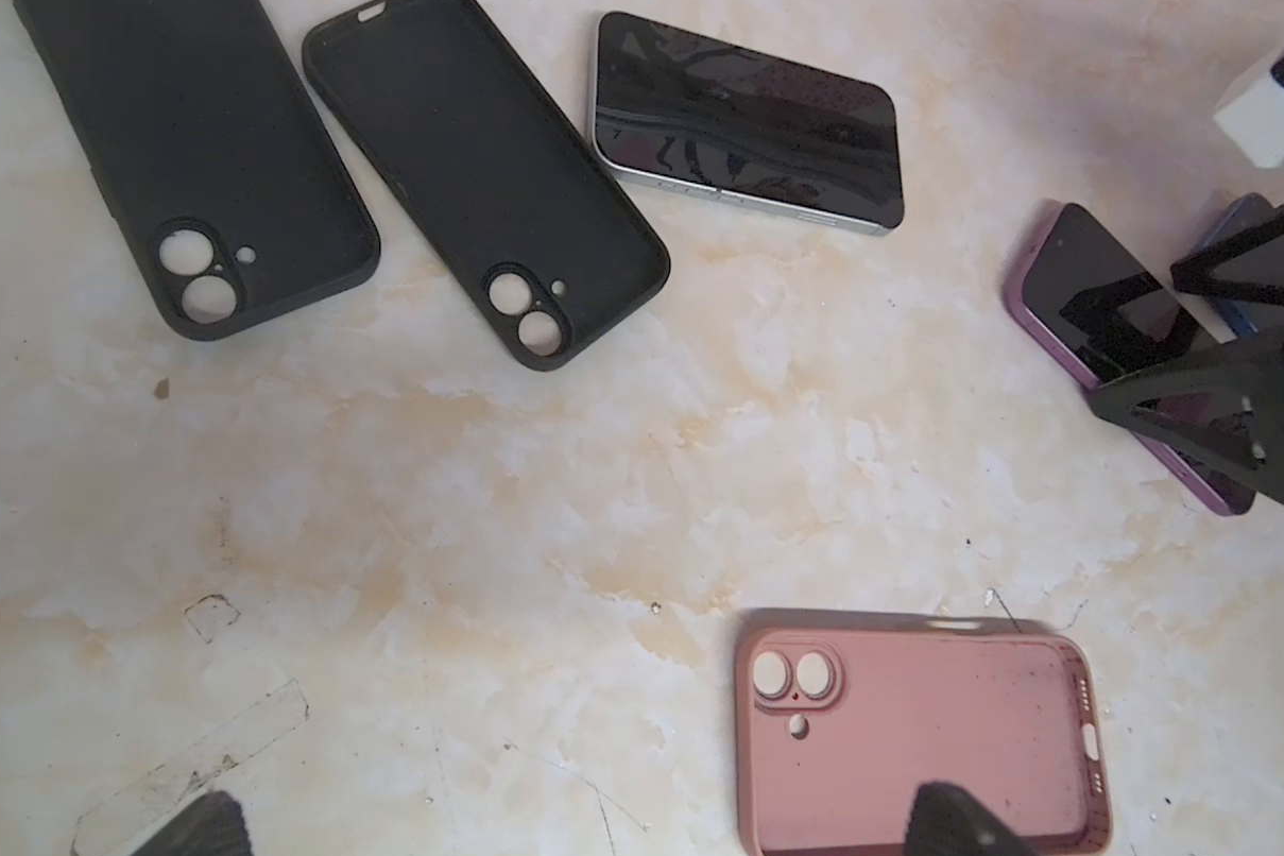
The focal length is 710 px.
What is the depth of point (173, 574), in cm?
21.5
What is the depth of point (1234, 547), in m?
0.33
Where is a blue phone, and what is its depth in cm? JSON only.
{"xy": [1280, 266], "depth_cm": 33.6}
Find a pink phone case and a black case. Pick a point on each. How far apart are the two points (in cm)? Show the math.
Pink phone case: pixel (969, 708), depth ~ 27.1 cm
Black case: pixel (190, 110), depth ~ 24.8 cm
Offset across the image ~ 34.9 cm
Depth offset = 27.1 - 24.8 = 2.3 cm
Total distance = sqrt(offset across the image**2 + depth offset**2) = sqrt(34.9**2 + 2.3**2) = 35.0 cm
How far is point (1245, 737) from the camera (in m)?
0.30
